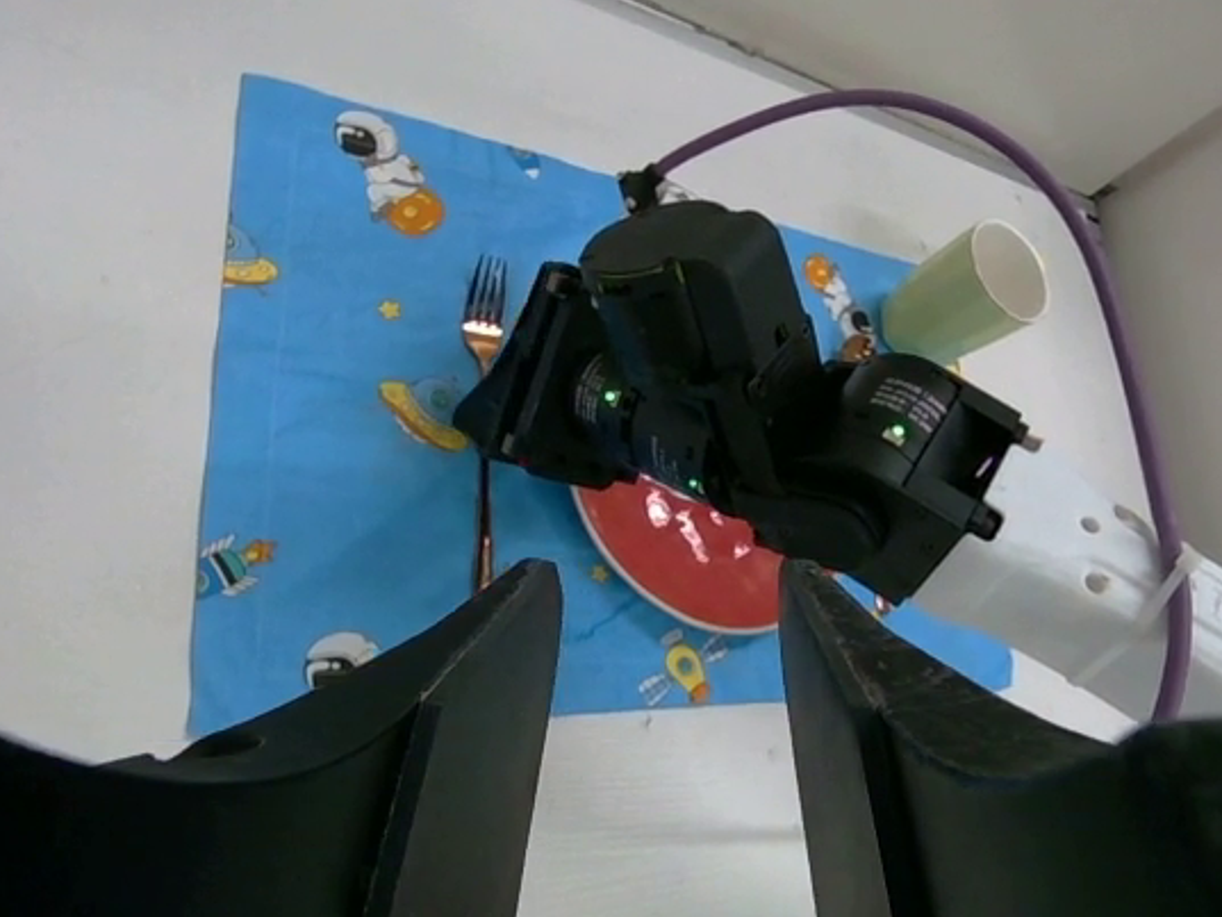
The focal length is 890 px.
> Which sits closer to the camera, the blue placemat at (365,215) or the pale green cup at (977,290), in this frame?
blue placemat
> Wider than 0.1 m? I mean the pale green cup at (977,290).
no
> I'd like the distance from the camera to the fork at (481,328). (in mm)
523
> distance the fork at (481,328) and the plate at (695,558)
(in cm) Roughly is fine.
19
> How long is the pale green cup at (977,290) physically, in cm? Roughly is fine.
13
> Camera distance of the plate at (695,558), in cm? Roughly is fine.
55
